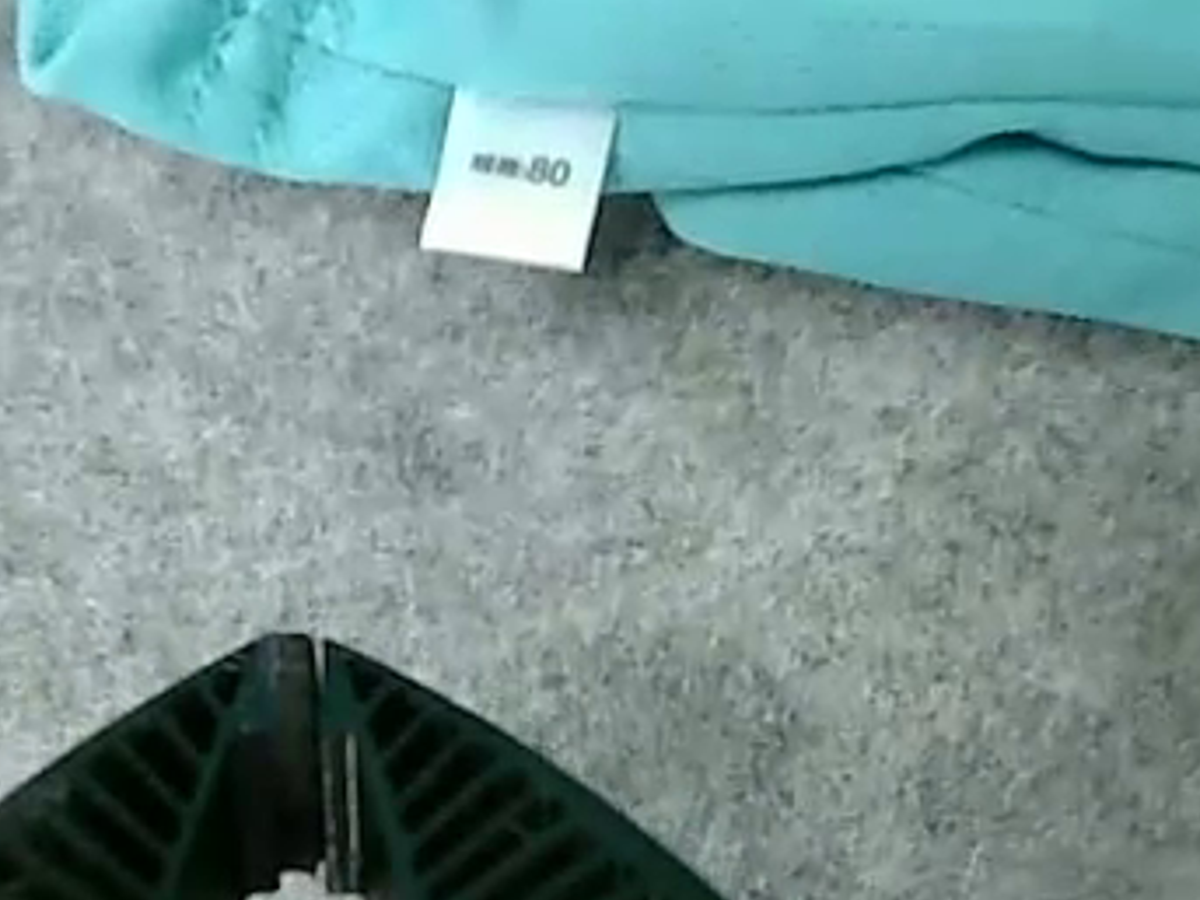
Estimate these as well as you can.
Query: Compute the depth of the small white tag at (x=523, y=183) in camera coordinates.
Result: 13.8 cm
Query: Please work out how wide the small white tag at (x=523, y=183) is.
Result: 1.4 cm
